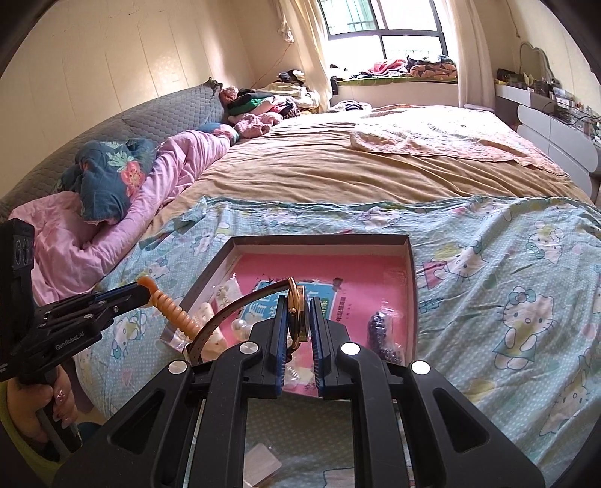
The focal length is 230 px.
closest to lens, point (x=436, y=173) or point (x=348, y=331)	point (x=348, y=331)
point-to-point distance point (x=154, y=184)–point (x=460, y=205) (centimetres)	92.1
point (x=136, y=104) → point (x=348, y=331) length (centimetres)	207.8
farther of point (x=359, y=116) and point (x=154, y=184)	point (x=359, y=116)
distance from point (x=359, y=116) to point (x=436, y=173) (centimetres)	85.4
proximity winner point (x=136, y=104) vs point (x=460, y=205)	point (x=460, y=205)
range to point (x=296, y=79) (centimetres)	209.9
